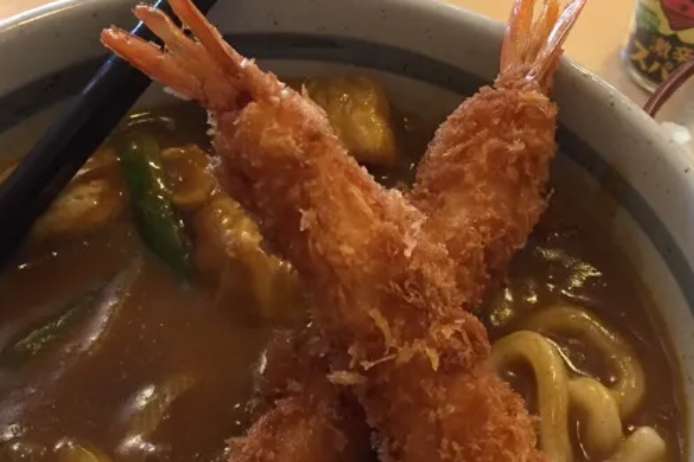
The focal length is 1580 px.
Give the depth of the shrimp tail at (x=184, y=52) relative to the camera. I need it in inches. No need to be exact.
~12 in
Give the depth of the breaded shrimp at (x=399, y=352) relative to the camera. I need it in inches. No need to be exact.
~12 in
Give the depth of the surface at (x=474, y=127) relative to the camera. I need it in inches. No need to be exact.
~14 in
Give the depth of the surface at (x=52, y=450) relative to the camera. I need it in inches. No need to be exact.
~13 in
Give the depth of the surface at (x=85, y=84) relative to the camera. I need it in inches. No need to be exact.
~14 in
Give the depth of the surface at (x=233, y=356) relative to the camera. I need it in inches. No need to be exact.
~14 in
